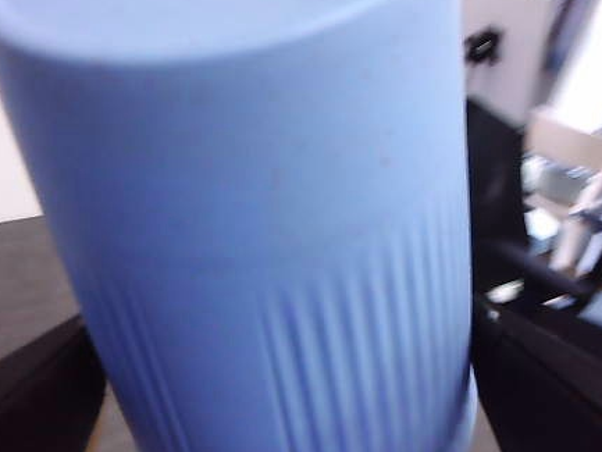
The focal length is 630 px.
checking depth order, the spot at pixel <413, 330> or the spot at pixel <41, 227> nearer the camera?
spot at pixel <413, 330>
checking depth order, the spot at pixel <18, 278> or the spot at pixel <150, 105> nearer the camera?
spot at pixel <150, 105>
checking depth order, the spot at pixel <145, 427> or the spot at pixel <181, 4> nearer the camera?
spot at pixel <181, 4>
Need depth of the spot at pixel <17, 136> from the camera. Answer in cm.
7.6
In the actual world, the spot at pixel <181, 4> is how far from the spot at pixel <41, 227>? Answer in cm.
77.8
